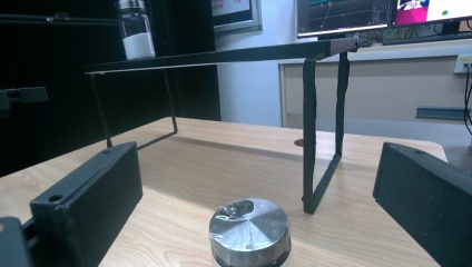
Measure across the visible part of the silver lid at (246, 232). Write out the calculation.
Physical size ≈ 4.8 cm
Edges: (209, 232), (289, 232)
Size in pixels = 289 − 209 = 80 px
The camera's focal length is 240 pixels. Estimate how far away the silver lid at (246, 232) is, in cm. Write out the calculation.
Depth = focal length × physical size / size in pixels = 240 × 4.8 / 80 = 14.4 cm
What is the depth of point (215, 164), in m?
0.602
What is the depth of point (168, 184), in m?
0.525
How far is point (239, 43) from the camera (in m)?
2.138
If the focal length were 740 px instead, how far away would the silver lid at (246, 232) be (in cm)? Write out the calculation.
Depth = focal length × physical size / size in pixels = 740 × 4.8 / 80 = 44.4 cm
